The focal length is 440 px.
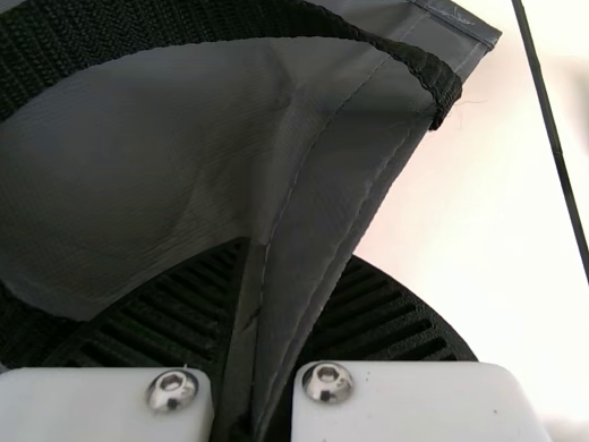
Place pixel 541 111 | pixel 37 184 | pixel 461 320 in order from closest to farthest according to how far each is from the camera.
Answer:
pixel 37 184
pixel 461 320
pixel 541 111

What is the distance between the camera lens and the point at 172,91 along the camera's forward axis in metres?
0.20

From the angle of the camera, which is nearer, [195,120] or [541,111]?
[195,120]

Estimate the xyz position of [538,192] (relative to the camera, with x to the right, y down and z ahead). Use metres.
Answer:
(0.257, -0.030, 0.454)

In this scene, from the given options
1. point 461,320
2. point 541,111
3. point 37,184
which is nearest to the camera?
point 37,184

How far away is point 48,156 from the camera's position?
17.7 cm

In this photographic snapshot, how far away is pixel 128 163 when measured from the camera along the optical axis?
0.19m

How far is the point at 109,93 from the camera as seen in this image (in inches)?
7.48

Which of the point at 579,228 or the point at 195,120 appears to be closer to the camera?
the point at 195,120

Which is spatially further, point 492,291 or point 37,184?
point 492,291

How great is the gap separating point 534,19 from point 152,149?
19.55 inches

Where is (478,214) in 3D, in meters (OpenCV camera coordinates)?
(0.174, -0.006, 0.411)

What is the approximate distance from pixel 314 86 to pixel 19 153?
0.492 feet

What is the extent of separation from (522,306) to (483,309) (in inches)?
2.17

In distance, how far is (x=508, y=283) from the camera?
1.365ft

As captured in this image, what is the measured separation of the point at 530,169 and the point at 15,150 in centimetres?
45.5

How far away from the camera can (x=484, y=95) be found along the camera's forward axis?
1.443 feet

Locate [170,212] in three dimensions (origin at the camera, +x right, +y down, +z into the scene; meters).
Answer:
(-0.055, -0.004, 0.197)

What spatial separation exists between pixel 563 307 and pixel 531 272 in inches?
2.33

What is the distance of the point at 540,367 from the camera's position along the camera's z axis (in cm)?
42.4

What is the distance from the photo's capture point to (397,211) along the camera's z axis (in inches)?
14.69

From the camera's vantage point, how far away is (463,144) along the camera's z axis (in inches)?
16.41

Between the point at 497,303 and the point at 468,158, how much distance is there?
139mm
